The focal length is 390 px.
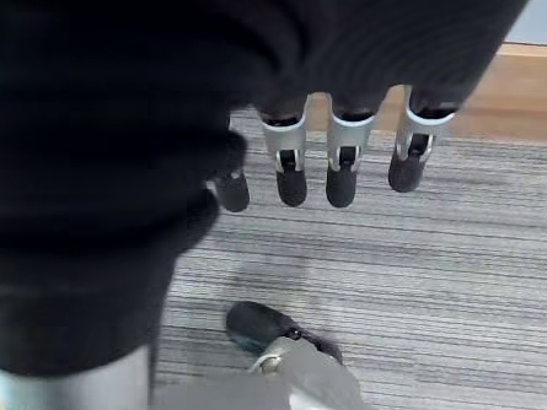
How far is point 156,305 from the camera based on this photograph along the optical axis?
72 millimetres

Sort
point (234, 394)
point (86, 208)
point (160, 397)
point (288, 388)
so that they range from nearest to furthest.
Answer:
point (86, 208), point (160, 397), point (234, 394), point (288, 388)

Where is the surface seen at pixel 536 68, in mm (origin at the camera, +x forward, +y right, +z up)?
(523, 348, 180)

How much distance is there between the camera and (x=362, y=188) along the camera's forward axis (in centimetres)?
63.1

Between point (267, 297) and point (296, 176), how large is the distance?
0.41 meters

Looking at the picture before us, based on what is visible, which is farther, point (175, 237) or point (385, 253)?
point (385, 253)

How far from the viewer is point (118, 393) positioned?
71 mm

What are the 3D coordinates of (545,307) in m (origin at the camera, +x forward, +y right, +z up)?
(0.555, 0.408, -0.154)

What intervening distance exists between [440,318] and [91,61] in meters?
0.60

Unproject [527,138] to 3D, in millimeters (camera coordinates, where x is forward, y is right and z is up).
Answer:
(651, 426, 111)

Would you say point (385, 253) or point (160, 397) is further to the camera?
point (385, 253)

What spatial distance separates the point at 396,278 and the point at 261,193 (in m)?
0.25

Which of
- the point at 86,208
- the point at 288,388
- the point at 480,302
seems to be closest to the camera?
the point at 86,208

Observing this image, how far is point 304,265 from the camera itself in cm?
59.1

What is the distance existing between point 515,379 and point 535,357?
0.148ft

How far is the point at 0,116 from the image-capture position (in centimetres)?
5.0

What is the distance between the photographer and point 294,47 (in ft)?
0.25

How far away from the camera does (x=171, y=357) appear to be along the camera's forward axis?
0.56 meters

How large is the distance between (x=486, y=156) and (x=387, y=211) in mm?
193

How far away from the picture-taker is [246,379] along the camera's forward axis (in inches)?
9.22

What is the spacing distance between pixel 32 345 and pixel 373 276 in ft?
1.84

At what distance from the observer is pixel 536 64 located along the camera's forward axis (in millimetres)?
518

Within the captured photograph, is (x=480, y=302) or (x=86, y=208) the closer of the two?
(x=86, y=208)
